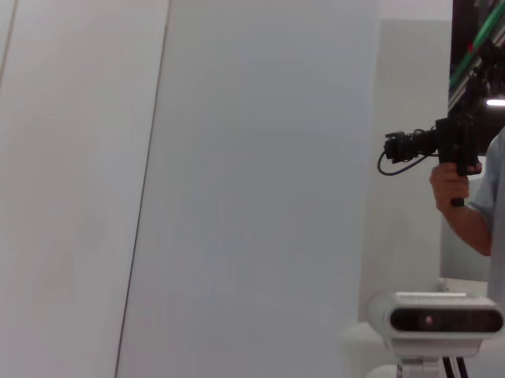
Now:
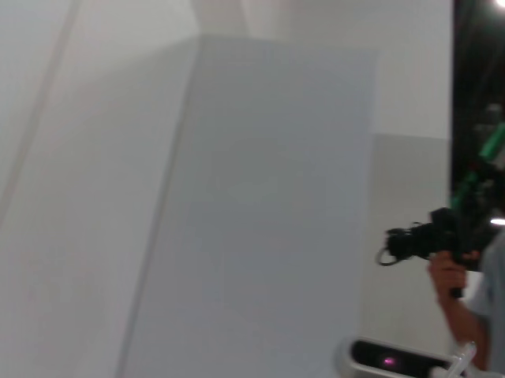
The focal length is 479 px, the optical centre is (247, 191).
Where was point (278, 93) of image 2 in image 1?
out of view
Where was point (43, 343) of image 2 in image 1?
[66, 275]
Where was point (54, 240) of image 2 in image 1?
[61, 173]
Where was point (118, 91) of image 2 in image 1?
[105, 0]
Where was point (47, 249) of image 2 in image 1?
[56, 183]
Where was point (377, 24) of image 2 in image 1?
out of view
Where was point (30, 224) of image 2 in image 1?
[34, 159]
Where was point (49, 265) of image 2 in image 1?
[61, 199]
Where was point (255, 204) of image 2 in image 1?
[264, 114]
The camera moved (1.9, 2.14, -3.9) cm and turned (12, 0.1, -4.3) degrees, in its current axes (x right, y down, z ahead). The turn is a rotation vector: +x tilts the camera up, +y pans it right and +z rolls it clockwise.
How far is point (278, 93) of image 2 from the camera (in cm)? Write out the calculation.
In image 1: out of view, so can't triangulate
Depth ~ 98.2 cm
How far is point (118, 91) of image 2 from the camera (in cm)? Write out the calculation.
In image 1: (105, 0)
Lens distortion: small
With the camera's turn undone = (105, 0) rotated by (-12, -0.1, 4.3) degrees = (123, 99)
Parallax in y = 99 - 91 = 8 px, too small to triangulate
Depth ~ 75.6 cm
